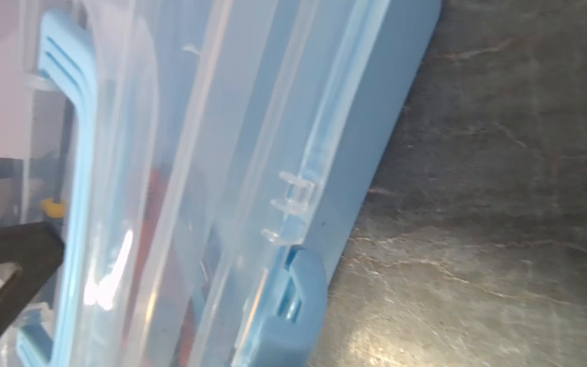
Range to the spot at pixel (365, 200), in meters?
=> It's roughly 0.168 m from the lens.
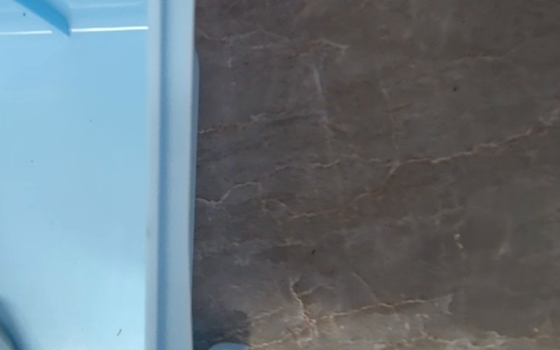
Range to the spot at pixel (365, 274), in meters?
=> It's roughly 0.152 m from the lens.
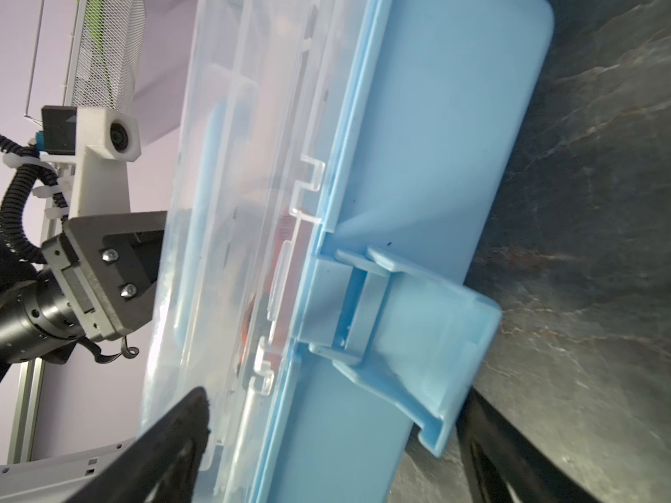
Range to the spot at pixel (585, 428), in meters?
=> It's roughly 0.116 m from the lens.
